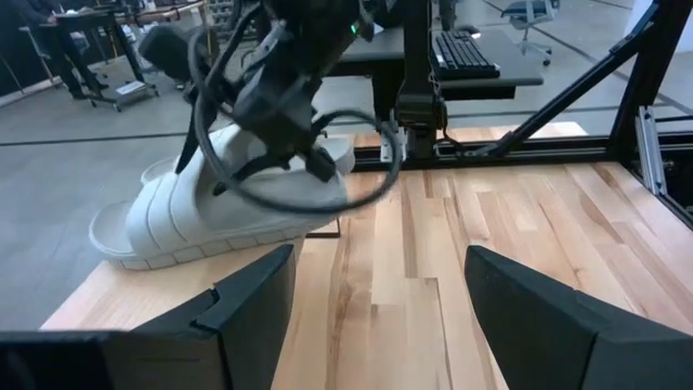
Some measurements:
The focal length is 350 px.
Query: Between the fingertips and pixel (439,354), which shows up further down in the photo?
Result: In the photo, pixel (439,354) appears further down.
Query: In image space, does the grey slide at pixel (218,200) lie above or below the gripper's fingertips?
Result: In the picture, the grey slide at pixel (218,200) is above the gripper's fingertips.
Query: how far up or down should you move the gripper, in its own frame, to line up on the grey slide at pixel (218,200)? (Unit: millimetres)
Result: Go 60mm down.
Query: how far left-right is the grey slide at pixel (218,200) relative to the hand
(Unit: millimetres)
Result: My estimate is 136mm left.
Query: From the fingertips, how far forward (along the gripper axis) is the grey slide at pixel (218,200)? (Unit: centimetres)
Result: Around 21.4cm to go.
